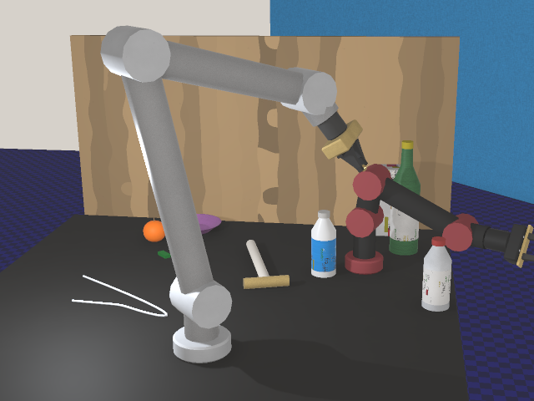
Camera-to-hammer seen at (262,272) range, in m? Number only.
1.98
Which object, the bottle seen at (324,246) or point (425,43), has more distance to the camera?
point (425,43)
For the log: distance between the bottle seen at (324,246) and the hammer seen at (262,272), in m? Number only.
0.16
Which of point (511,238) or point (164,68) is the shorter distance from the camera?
point (164,68)
